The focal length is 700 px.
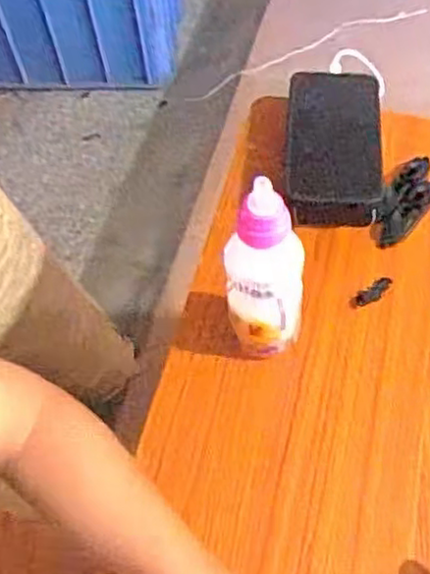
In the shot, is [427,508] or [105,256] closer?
[427,508]

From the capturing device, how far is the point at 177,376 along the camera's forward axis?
1.684 feet

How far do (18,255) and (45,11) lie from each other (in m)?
0.962

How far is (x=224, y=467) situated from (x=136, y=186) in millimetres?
1180

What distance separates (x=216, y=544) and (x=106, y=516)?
0.250 feet

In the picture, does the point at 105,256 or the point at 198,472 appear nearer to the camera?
the point at 198,472

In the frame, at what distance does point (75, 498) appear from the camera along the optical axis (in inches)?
16.40

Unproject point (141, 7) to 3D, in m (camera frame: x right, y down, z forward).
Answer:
(-0.156, -0.623, 1.623)

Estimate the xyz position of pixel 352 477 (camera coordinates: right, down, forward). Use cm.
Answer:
(9.5, 13.1, 46.6)

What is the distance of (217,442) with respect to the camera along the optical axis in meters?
0.487

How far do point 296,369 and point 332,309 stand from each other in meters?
0.057

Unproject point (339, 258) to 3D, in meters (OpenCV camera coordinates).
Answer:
(0.102, -0.022, 0.561)

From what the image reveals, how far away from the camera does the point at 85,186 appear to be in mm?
1598

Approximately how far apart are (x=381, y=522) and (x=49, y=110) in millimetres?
1460

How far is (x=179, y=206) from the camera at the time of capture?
151.2cm

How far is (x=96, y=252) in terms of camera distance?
1467mm

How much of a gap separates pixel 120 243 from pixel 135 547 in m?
1.094

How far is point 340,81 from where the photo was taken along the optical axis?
65.1cm

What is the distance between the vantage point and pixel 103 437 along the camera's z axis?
1.483 ft

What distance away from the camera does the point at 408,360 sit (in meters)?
0.517
